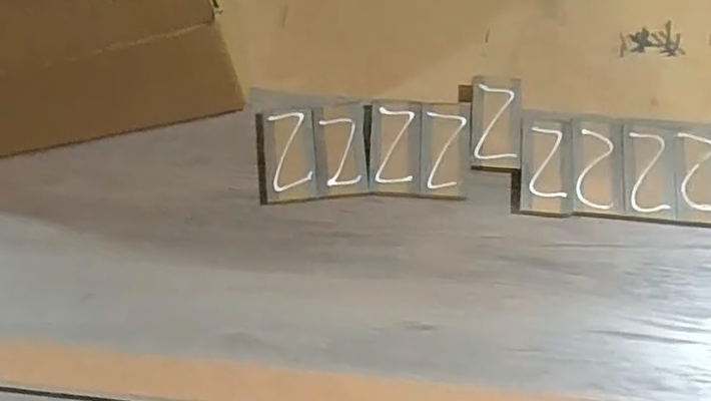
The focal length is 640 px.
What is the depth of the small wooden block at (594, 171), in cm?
50.6
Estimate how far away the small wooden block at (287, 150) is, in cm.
50.9
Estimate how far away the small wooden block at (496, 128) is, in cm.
51.6
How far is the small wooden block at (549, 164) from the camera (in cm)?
50.5
